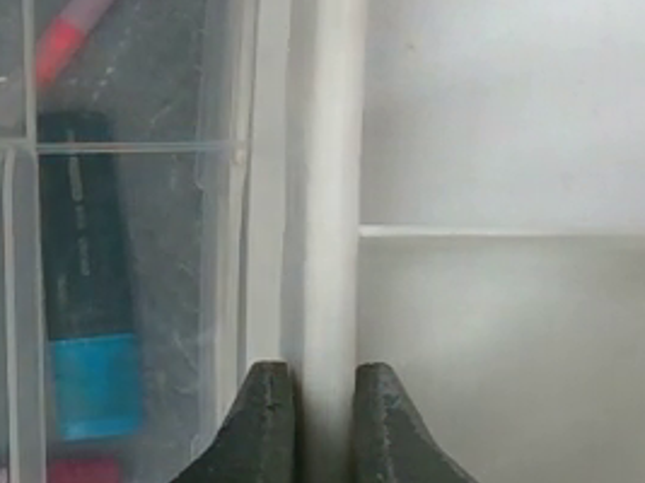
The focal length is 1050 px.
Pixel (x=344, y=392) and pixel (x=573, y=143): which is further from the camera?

Pixel (x=573, y=143).

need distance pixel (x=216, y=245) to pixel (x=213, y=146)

1.3 inches.

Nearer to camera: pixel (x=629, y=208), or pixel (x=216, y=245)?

Pixel (x=629, y=208).

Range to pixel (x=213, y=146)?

14.1 inches.

